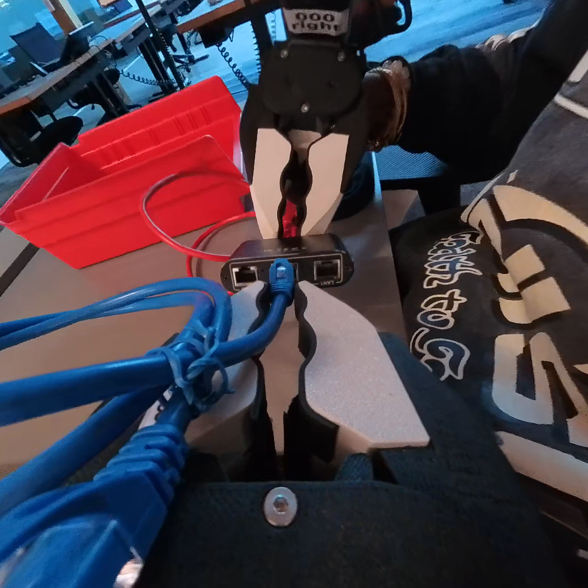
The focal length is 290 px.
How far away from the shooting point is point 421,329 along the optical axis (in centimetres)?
20.4

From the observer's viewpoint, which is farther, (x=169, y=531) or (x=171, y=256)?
(x=171, y=256)

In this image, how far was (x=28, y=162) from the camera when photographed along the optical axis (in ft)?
7.59

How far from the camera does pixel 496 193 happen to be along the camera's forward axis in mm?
199

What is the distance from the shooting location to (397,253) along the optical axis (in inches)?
10.60

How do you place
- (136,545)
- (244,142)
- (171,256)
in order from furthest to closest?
(171,256) → (244,142) → (136,545)

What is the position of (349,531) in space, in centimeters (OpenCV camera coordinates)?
(0.9, 3.8, 4.5)

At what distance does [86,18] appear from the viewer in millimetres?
4298

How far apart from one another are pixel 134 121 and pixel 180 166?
21.4 cm

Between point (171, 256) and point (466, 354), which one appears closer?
point (466, 354)

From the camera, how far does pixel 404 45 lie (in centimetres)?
252.4

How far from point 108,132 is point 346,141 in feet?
1.42

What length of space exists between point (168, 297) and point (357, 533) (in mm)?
123

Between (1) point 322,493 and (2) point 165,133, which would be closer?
(1) point 322,493

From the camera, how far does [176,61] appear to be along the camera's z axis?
13.168ft

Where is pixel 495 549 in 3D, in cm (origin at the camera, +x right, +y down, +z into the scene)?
(3.2, 4.1, 4.6)

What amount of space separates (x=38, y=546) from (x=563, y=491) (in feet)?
0.54

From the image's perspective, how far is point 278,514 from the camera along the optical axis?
0.05m

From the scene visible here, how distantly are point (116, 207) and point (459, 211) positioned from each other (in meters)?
0.37

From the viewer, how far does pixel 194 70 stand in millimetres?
4073

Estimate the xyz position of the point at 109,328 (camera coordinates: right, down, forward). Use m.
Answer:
(-0.205, 0.039, 0.315)

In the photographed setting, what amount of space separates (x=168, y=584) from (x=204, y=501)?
1.1cm

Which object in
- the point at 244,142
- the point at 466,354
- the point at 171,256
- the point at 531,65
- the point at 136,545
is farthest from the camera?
the point at 171,256
